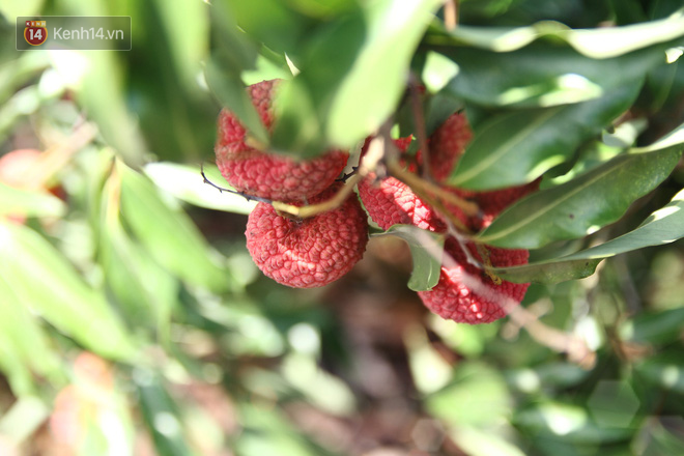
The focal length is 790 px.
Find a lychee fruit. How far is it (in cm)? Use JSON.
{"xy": [269, 165], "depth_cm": 22.2}
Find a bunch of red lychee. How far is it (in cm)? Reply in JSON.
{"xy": [349, 221], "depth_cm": 25.8}
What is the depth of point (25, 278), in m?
0.359
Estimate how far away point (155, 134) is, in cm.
18.0
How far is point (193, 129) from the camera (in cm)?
18.2
